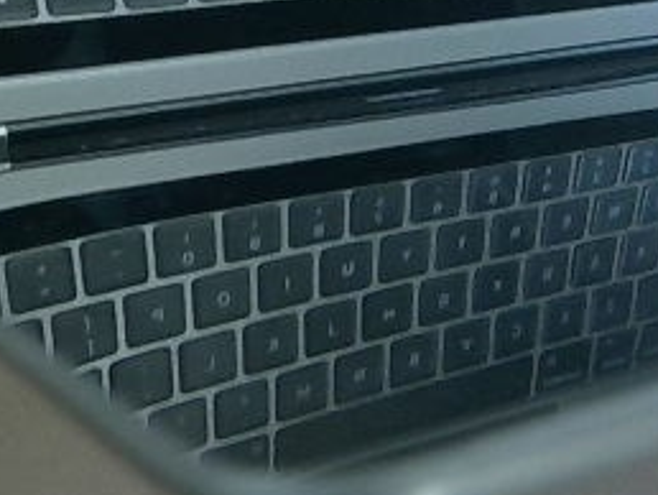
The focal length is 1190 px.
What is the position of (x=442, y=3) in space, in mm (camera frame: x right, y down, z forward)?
(30, -65, 318)

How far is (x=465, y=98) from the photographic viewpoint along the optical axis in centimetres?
32.6

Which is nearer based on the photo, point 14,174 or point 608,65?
point 14,174

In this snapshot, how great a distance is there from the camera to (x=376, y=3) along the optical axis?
0.307 meters

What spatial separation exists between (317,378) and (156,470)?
4.6 cm

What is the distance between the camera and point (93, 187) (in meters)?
0.272

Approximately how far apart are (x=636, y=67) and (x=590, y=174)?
0.036 m

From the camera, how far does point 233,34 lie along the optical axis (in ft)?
0.939

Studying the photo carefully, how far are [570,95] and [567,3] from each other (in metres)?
0.026

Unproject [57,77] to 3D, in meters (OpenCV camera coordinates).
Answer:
(-0.062, -0.038, 0.263)

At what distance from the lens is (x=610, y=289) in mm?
348

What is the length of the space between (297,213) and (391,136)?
0.035m

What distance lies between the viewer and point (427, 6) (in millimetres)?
315

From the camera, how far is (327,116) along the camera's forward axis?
0.304 m

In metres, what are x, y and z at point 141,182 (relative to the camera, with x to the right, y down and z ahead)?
(-0.044, -0.015, 0.279)

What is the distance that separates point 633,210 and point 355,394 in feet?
0.346

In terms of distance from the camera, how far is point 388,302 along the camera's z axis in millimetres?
311

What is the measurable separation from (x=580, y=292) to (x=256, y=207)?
10.1cm

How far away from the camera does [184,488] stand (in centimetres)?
28.2
